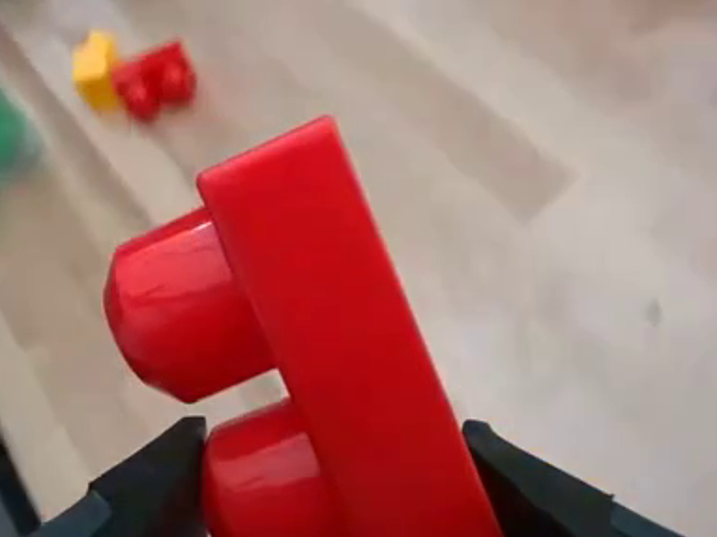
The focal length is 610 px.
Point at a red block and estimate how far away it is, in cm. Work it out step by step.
Location: (154, 79)
Edges: (121, 97), (190, 65)
Size in pixels = sqrt((190 - 121)^2 + (97 - 65)^2) = 76 px
Physical size: about 6.2 cm
Depth = focal length * physical size / size in pixels = 610 * 6.2 / 76 = 49.8 cm
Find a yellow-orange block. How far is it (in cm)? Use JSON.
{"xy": [96, 57], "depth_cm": 50.4}
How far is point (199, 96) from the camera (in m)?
0.500
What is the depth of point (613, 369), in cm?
35.5
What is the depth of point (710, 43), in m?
0.404
